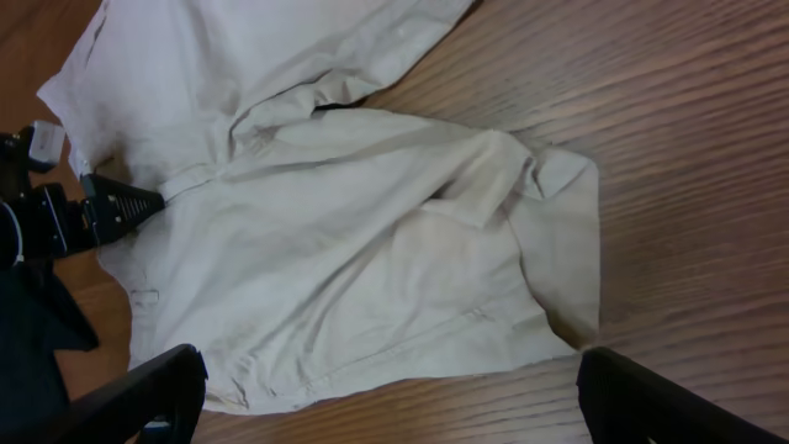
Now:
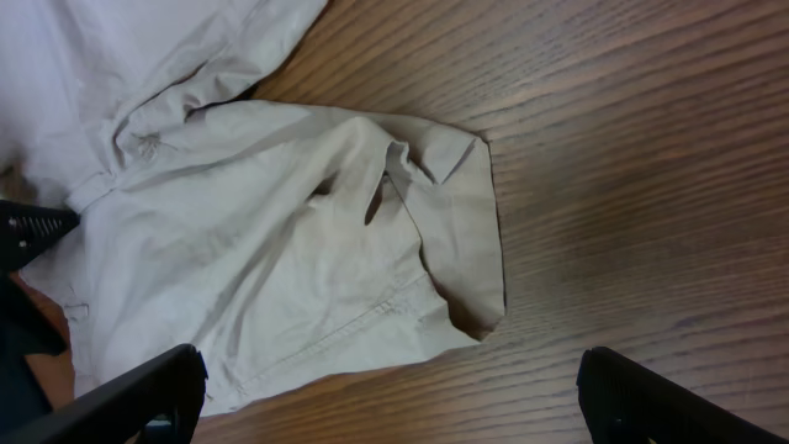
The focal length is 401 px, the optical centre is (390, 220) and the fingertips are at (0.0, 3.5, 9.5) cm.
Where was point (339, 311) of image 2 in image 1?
[427, 314]
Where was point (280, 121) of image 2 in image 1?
[399, 129]
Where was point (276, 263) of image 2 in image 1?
[368, 263]
